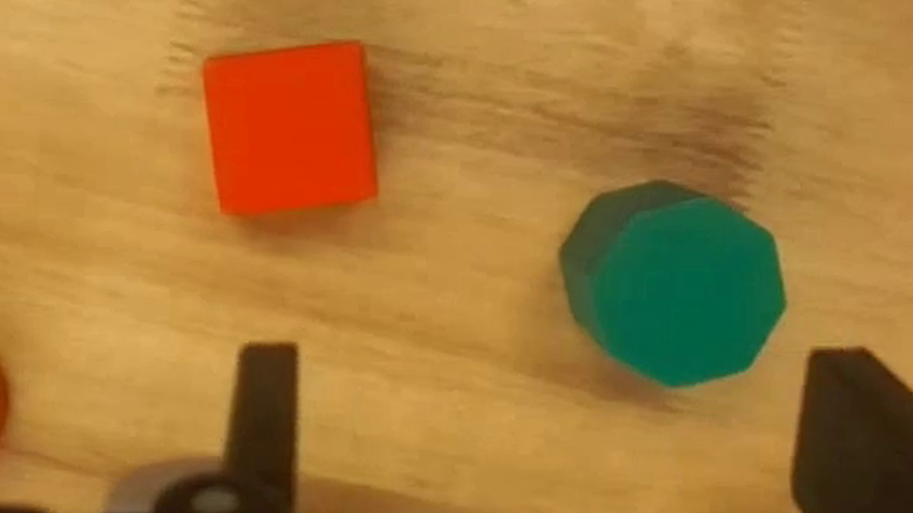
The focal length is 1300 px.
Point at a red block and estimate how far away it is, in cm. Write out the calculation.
Pixel: (285, 100)
Edge pixels: (209, 138), (368, 119)
Apparent size = √((368 − 209)² + (138 − 119)²) = 160 px
True size ≈ 3.2 cm
Distance = focal length × true size ÷ apparent size = 1300 × 3.2 ÷ 160 = 26.0 cm
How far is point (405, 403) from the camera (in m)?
0.301
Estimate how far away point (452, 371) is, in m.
0.300
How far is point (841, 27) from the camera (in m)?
0.289
